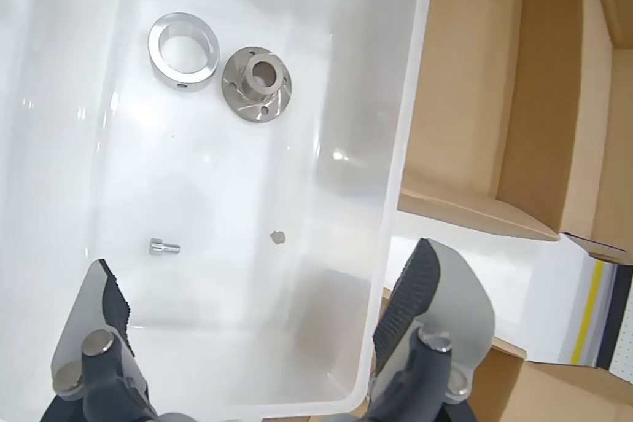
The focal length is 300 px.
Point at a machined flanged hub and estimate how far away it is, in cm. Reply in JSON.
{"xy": [258, 85], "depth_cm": 22.0}
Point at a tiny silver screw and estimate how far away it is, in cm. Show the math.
Position in the image: (163, 248)
Edge pixels: (149, 246), (179, 246)
Apparent span = 179 - 149 = 30 px
Actual span ≈ 2.2 cm
Distance = focal length × actual span / apparent span = 300 × 2.2 / 30 = 22.0 cm
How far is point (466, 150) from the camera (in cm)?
31.7
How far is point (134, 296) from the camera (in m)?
0.224
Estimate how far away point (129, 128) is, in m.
0.218
